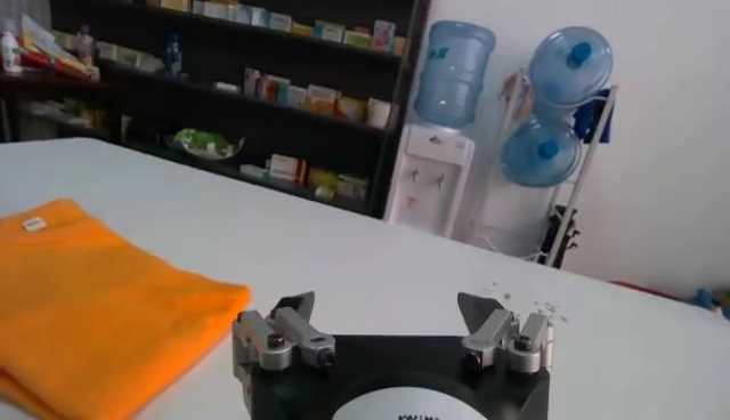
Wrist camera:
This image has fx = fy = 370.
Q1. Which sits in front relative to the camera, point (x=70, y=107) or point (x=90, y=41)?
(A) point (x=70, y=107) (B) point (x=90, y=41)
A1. B

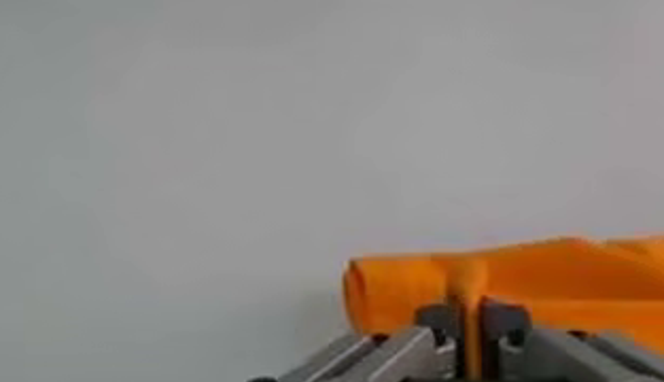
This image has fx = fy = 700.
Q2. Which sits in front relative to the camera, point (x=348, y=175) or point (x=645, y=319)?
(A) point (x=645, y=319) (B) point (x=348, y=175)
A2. A

